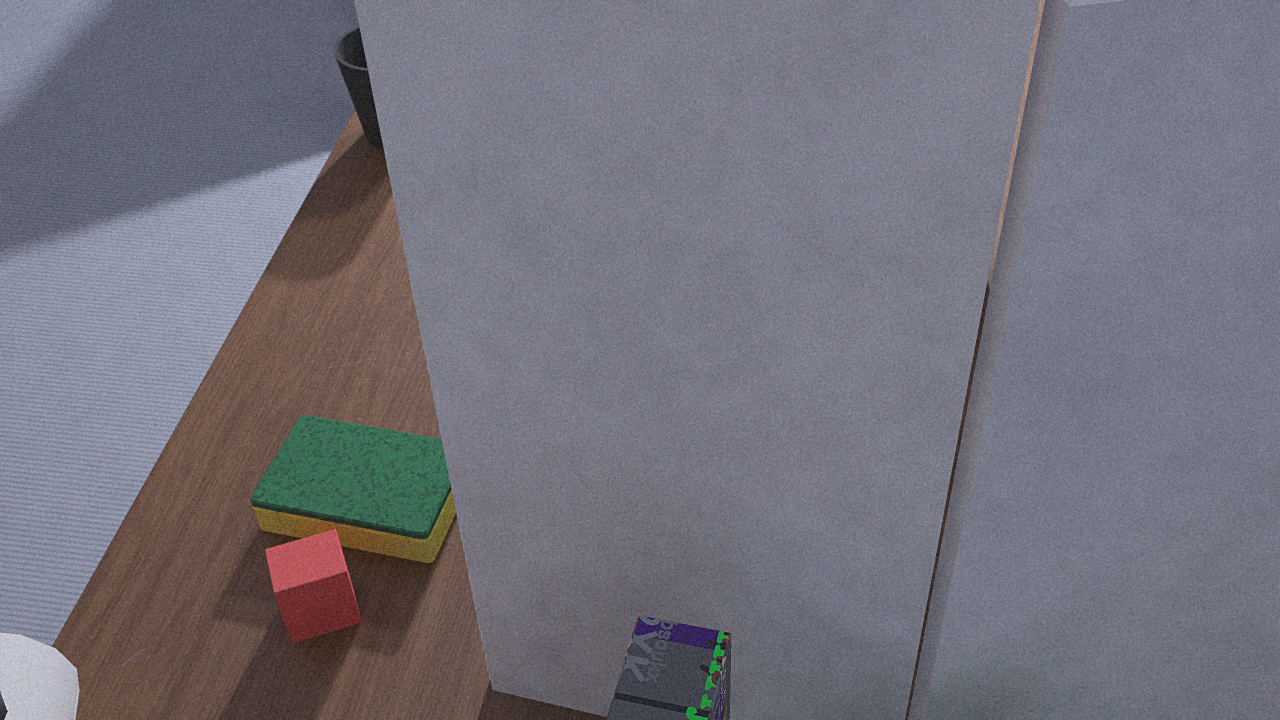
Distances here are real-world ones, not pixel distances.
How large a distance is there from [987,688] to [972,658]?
0.03 m

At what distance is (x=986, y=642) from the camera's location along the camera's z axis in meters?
0.56

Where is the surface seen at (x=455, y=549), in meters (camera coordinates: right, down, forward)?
(-0.103, 0.106, 0.768)

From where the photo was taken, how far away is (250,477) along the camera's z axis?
2.662 ft

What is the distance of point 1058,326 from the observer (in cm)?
44.0

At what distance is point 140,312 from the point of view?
2.08 metres

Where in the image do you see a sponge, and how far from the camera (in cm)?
(359,488), 76.6 cm

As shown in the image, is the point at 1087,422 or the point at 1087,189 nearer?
the point at 1087,189

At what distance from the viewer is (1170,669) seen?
605 mm

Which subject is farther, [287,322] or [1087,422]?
[287,322]

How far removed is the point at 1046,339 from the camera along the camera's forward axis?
444 mm

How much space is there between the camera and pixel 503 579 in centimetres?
62.9

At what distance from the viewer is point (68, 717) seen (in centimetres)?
57.5

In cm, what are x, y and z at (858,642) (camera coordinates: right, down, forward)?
(9.3, 12.1, 58.6)

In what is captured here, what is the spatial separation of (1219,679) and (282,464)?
500 mm

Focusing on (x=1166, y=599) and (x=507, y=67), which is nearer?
(x=507, y=67)

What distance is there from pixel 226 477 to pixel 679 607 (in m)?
0.34

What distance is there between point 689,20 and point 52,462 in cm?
169.5
